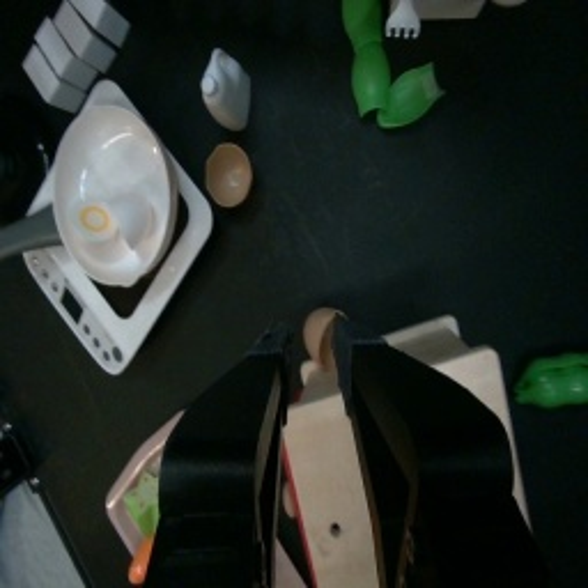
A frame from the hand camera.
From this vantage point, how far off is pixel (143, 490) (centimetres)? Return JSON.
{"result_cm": 38.3}
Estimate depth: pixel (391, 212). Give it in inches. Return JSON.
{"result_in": 13.3}
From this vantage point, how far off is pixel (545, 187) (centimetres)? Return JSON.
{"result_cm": 31.7}
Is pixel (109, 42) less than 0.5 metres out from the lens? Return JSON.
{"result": true}
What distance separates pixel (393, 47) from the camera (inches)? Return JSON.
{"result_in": 12.8}
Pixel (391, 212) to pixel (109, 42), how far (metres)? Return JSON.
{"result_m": 0.299}
